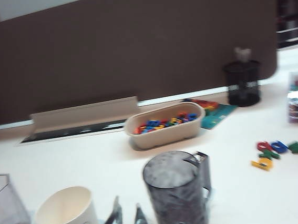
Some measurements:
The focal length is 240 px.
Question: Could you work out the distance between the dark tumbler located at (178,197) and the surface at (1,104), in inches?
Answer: Around 30.7 in

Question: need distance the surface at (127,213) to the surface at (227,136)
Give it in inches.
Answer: Around 10.5 in

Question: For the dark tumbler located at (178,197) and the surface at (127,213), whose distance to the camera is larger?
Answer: The surface at (127,213)

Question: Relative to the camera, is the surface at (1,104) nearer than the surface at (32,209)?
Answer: No

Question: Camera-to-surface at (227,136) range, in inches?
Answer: Around 20.3 in

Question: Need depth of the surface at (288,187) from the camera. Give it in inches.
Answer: Around 14.1 in

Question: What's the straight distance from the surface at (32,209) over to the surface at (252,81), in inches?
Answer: Around 22.3 in

